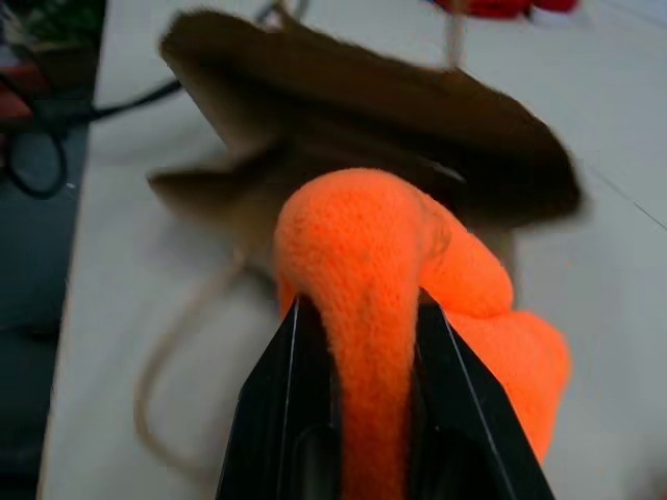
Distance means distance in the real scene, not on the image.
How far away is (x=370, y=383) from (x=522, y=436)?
0.073 ft

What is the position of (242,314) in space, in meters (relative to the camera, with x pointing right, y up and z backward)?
(-0.043, -0.032, -0.206)

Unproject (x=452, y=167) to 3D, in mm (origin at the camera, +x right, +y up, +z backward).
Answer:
(66, 43, -217)

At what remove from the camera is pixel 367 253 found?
0.231 feet

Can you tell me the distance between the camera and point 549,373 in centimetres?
11.3

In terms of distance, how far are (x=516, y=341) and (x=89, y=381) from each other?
0.589 feet

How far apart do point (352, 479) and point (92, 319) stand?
193 millimetres

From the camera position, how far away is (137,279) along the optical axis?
8.81 inches

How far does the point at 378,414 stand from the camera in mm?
62

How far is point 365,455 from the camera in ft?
0.203

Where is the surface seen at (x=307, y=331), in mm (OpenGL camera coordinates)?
(-3, -13, -67)

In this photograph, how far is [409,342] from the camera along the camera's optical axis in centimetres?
6.4

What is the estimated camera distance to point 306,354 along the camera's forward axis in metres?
0.063

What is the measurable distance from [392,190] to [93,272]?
20.6cm

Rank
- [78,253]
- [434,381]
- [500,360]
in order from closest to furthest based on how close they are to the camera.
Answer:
[434,381]
[500,360]
[78,253]

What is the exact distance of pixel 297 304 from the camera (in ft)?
0.240

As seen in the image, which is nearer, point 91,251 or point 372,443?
point 372,443

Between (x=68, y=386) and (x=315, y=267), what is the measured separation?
17.0 centimetres

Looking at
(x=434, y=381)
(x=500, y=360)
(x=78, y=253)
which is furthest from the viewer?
(x=78, y=253)

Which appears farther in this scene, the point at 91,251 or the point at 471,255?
the point at 91,251

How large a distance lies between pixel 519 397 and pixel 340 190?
0.066 m

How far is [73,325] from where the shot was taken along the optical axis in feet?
0.679

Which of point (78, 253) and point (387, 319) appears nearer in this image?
point (387, 319)
